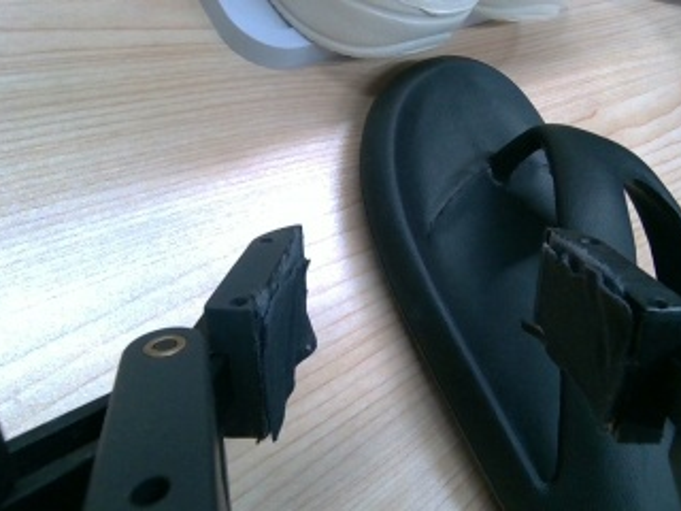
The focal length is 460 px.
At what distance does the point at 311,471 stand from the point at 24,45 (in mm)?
163

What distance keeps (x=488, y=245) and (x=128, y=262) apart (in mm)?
130

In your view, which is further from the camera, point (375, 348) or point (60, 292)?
point (375, 348)

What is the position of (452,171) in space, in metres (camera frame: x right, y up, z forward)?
(0.046, 0.035, 0.187)

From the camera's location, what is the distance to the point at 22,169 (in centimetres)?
14.3

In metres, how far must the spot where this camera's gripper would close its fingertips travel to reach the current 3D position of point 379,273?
0.068

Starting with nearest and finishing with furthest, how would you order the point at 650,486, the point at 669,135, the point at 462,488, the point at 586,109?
the point at 650,486, the point at 462,488, the point at 586,109, the point at 669,135

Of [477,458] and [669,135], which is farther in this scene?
[669,135]

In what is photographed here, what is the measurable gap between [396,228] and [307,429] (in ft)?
0.242

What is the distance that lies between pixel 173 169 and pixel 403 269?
0.085 metres

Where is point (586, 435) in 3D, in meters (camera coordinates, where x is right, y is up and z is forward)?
(0.077, -0.056, 0.138)

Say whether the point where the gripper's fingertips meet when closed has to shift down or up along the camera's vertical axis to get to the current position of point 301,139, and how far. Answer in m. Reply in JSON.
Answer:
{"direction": "up", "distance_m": 0.047}

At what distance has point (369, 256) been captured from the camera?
178mm

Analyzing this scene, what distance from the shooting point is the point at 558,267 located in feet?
0.306

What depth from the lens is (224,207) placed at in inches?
6.41

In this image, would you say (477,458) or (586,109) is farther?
(586,109)

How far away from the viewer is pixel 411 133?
18.1 cm

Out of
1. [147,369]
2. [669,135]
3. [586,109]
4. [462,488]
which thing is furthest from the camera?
[669,135]

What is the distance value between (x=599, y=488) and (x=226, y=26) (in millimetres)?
205

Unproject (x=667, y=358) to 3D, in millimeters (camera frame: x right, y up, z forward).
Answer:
(53, -17, 70)

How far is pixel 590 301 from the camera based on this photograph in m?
0.082

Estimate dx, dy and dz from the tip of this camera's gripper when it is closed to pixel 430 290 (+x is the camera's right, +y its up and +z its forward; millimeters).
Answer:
(13, -10, 48)

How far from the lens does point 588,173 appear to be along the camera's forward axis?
0.502ft

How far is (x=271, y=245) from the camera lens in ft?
0.318

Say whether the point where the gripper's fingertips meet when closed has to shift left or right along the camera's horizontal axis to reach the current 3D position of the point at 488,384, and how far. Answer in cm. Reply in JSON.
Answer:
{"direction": "right", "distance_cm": 3.1}

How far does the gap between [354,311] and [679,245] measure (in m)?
0.131

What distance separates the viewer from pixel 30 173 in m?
0.144
